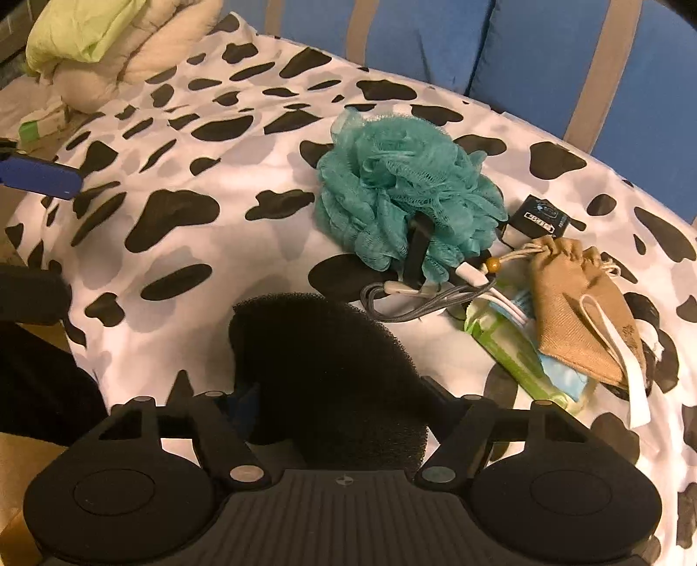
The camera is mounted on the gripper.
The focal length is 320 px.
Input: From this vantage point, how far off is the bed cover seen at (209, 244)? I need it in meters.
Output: 0.243 m
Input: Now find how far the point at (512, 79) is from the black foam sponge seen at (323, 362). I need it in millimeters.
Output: 476 mm
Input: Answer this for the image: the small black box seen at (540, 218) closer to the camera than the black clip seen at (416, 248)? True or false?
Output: false
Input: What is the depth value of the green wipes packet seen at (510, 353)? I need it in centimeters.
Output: 18.2 cm
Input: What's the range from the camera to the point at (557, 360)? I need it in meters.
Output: 0.154 m
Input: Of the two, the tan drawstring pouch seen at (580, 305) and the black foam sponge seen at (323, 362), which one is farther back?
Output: the tan drawstring pouch
